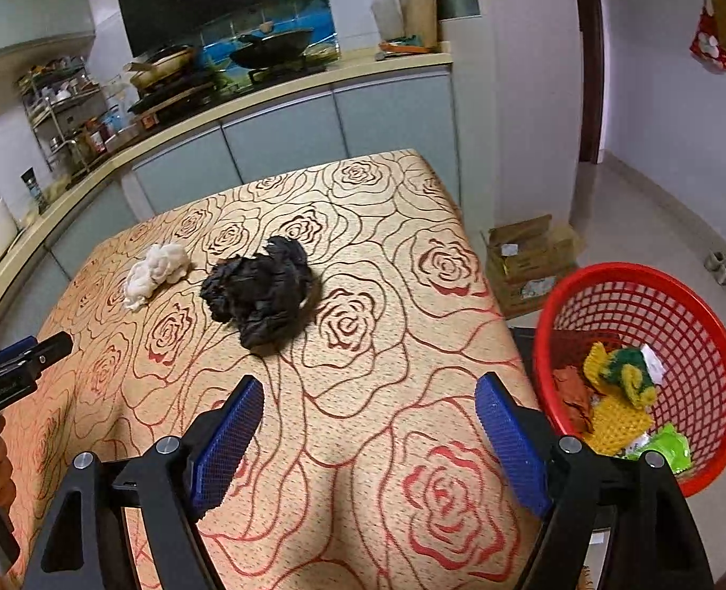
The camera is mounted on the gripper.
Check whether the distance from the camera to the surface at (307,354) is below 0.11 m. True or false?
false
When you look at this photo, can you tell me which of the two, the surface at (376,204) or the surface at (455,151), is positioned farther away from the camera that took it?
surface at (455,151)
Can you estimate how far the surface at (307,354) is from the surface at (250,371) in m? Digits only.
0.045
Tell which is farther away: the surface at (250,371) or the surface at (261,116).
surface at (261,116)
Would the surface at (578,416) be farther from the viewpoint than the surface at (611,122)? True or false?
false
